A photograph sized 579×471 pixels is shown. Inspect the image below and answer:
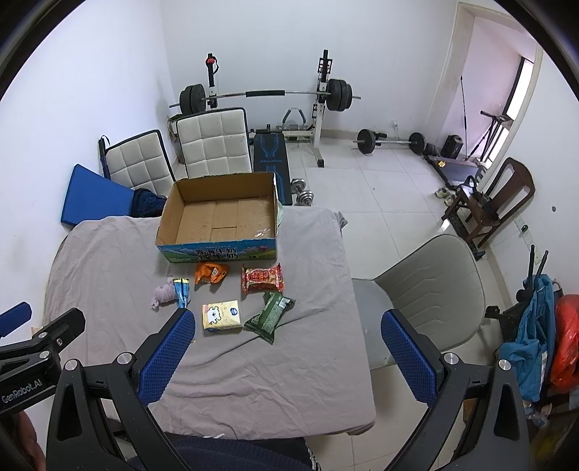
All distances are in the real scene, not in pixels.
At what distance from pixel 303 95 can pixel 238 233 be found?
1.794 m

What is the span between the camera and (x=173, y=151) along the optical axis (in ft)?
6.094

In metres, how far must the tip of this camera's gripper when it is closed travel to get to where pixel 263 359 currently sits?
0.481

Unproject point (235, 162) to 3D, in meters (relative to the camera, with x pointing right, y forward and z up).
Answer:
(-0.309, 1.198, 0.462)

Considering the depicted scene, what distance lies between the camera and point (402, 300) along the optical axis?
0.791 meters

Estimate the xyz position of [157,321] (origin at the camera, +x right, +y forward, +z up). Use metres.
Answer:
(-0.386, 0.546, -0.228)

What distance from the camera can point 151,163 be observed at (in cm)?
98.1

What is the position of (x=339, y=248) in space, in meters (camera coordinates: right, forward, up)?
(0.164, 0.718, -0.016)

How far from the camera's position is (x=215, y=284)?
605mm

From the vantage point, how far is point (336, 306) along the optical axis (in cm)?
61.2

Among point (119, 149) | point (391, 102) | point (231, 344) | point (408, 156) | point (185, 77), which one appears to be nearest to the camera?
point (231, 344)

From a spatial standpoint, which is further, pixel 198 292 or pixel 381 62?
pixel 381 62

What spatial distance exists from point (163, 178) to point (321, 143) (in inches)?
67.11

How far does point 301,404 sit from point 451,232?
1.993 metres

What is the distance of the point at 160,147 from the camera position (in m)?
0.942

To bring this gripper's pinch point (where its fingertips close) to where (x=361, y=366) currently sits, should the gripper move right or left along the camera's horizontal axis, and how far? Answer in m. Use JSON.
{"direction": "right", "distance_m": 0.195}

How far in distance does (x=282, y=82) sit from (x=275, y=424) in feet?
7.631

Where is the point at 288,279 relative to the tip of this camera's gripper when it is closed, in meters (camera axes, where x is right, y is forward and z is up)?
(-0.001, 0.518, -0.069)

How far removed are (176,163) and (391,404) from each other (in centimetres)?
267.2

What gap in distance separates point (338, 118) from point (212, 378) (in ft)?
7.944

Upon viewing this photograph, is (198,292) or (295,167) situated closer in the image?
(198,292)

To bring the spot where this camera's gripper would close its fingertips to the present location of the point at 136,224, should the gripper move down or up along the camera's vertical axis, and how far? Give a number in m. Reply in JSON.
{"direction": "up", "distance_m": 0.108}

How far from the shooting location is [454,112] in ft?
5.830

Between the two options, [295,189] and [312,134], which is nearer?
[295,189]

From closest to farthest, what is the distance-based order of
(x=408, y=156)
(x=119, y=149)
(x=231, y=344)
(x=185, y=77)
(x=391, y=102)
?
(x=231, y=344) < (x=119, y=149) < (x=185, y=77) < (x=391, y=102) < (x=408, y=156)

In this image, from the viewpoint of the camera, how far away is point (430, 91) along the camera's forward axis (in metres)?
1.668

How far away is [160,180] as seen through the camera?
3.537 ft
